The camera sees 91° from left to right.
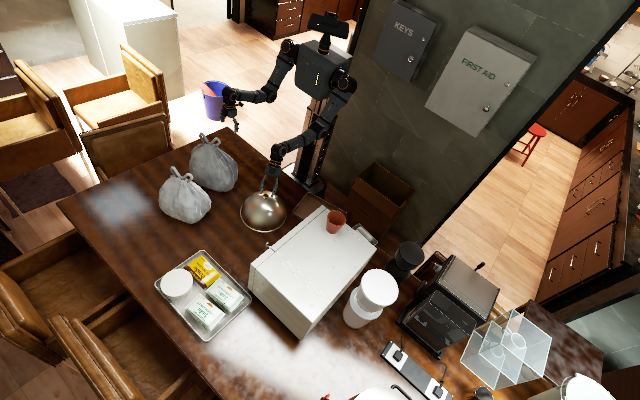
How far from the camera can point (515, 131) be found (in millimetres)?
1838

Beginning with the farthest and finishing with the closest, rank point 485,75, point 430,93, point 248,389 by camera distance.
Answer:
point 430,93 → point 485,75 → point 248,389

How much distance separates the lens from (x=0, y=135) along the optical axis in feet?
6.777

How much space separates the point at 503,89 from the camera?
5.368 feet

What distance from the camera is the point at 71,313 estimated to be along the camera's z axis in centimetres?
151.9

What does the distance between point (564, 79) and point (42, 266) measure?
2.805 m

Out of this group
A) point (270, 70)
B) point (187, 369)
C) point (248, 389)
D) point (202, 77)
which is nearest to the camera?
point (248, 389)

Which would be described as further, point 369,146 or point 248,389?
point 369,146

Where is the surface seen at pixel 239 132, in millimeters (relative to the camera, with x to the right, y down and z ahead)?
(-842, -706, 3292)

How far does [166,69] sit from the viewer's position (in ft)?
10.179

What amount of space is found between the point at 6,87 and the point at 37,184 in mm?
982

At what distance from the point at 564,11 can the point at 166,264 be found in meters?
2.189

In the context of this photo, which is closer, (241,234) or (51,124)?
(241,234)

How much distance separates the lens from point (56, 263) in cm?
165.1

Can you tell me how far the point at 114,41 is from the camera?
9.236ft

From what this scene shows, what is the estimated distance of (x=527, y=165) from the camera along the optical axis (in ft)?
13.548

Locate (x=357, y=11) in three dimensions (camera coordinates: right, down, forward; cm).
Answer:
(69.5, -349.2, 583.5)

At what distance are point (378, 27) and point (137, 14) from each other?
2.082 meters

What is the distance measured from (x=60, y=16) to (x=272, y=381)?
399.4 cm

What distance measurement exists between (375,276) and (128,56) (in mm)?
2419

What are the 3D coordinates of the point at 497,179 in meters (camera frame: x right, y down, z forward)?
(2.133, -0.246, 3.784)

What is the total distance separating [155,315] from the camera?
132.6 centimetres

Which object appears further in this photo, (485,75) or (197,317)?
(485,75)
